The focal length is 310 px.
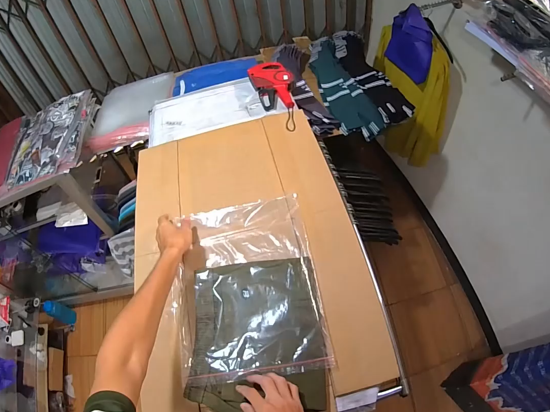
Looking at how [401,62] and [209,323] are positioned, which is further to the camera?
[401,62]

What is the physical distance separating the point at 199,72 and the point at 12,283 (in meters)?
1.604

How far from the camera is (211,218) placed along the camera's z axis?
711 millimetres

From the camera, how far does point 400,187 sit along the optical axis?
70.82 inches

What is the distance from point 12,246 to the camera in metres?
1.426

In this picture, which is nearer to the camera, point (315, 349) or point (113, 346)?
point (113, 346)

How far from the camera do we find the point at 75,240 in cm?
128.3

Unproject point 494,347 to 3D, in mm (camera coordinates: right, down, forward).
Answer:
(1222, 725, 1258)

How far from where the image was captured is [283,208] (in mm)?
704

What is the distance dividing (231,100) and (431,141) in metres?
0.970

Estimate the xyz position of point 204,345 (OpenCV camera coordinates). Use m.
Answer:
(-0.128, 0.261, 0.532)

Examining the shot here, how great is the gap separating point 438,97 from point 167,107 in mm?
1114

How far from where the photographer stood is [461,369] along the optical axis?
1.183 metres

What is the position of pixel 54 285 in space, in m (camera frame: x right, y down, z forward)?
(-1.348, 0.475, 1.529)

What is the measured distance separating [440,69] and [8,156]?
5.596ft

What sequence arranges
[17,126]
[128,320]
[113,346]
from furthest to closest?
[17,126]
[128,320]
[113,346]

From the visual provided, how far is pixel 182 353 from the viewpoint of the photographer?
533mm

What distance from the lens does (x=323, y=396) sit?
0.465 meters

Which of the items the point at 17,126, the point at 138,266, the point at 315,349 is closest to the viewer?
the point at 315,349

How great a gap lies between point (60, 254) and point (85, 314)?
543 millimetres

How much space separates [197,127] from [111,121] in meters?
0.453

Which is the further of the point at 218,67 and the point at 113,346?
the point at 218,67

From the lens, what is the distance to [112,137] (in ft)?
3.329
